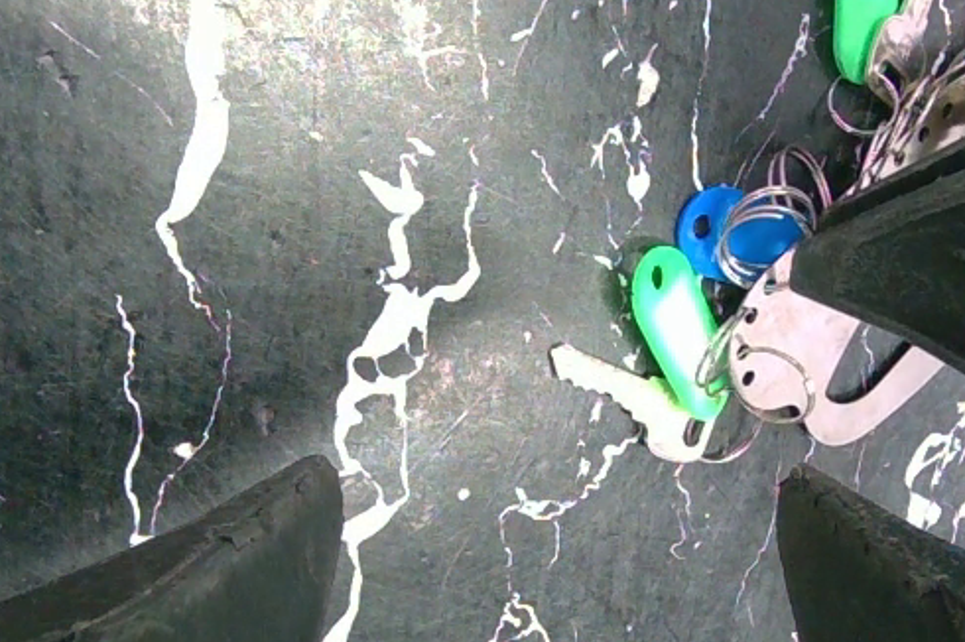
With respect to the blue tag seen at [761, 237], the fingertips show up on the left side of the frame.
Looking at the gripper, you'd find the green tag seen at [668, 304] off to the right in this shot.
